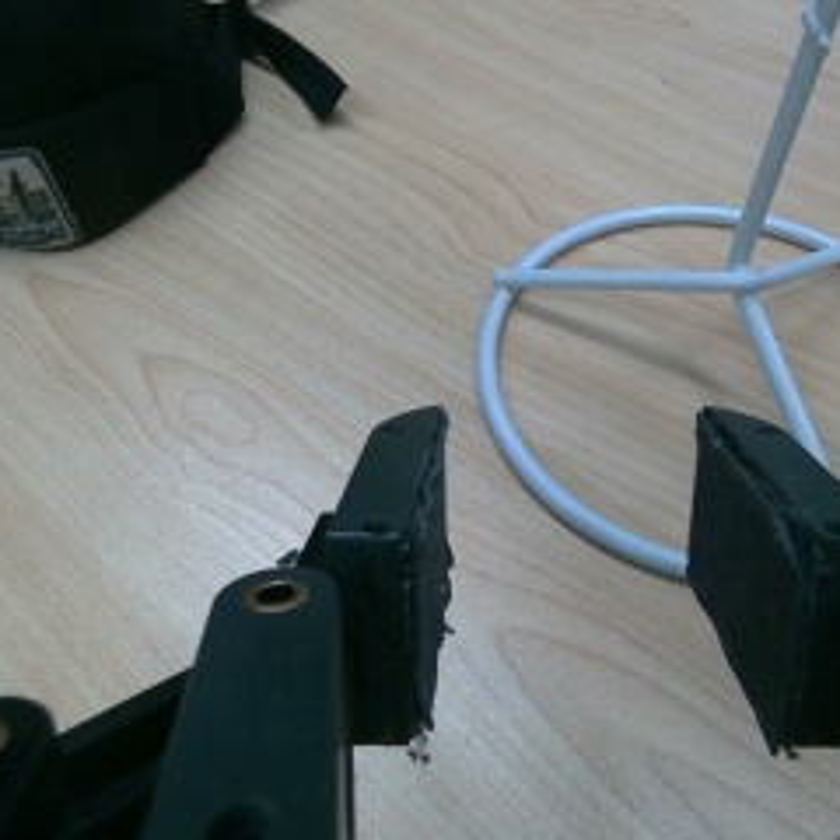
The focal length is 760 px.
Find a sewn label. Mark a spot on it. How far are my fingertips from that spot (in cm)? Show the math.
Where the fingertips would meet: pixel (566, 463), depth ≈ 11.2 cm
Sewn label: pixel (1, 194), depth ≈ 22.3 cm
Ahead = object depth − fingertip depth = 22.3 − 11.2 = 11.1 cm
Right of the fingertips ≈ -15.8 cm
Down from the fingertips ≈ -7.3 cm
Distance = √(ahead² + right² + down²) = √(11.1² + (-15.8)² + (-7.3)²) = 20.6 cm
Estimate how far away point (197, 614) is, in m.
0.164
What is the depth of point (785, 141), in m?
0.165
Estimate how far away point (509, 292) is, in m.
0.222
